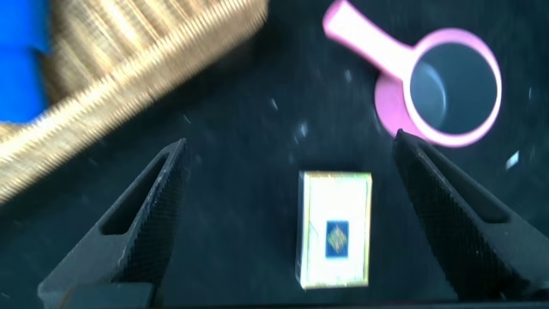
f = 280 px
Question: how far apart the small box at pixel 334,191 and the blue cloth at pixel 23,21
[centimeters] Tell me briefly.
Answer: Roughly 24.6 centimeters.

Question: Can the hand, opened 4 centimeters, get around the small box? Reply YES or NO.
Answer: NO.

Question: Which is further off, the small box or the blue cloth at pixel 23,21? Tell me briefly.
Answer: My answer is the small box.

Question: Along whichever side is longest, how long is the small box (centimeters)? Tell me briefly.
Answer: 9.8 centimeters, roughly.

